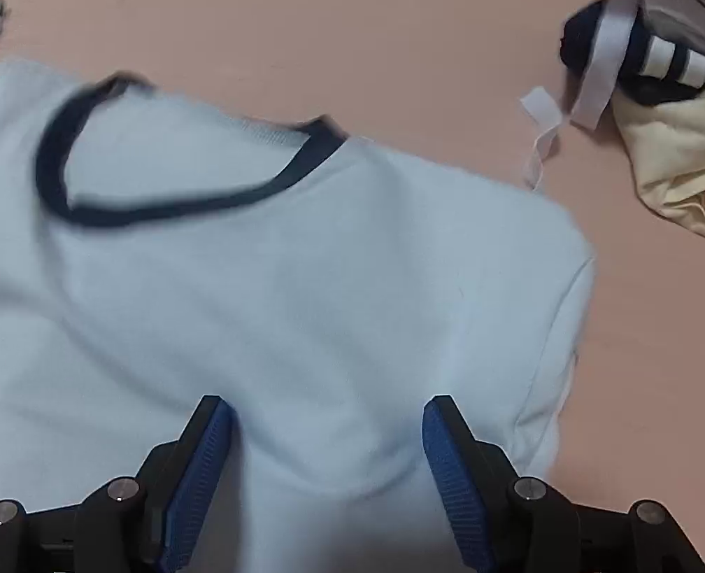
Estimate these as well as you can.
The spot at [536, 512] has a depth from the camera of 6.7 cm.
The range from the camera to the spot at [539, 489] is 7.4 cm.
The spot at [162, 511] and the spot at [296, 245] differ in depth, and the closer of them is the spot at [162, 511].
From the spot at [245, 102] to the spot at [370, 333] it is 14.9 cm.
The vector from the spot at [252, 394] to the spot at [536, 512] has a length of 8.6 cm.
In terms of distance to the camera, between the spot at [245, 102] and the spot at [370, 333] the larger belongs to the spot at [245, 102].
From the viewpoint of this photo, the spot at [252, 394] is 12.3 cm away.
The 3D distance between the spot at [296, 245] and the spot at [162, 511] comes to 9.3 cm.
